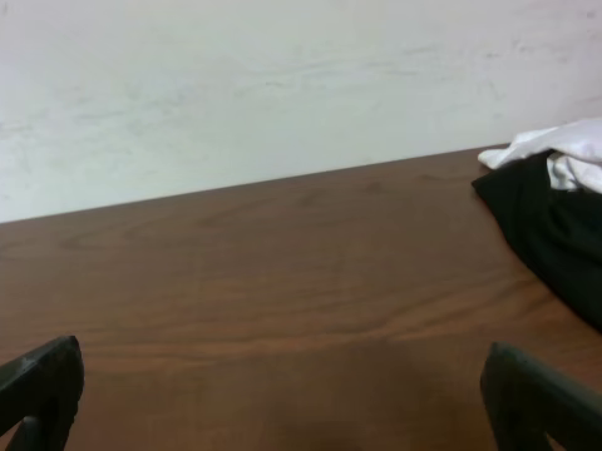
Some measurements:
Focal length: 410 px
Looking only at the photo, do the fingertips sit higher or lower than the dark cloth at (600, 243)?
lower
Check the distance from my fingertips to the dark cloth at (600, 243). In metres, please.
0.316
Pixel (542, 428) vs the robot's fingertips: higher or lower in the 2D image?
lower
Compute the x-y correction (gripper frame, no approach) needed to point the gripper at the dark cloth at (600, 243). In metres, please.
0.236 right and 0.068 down
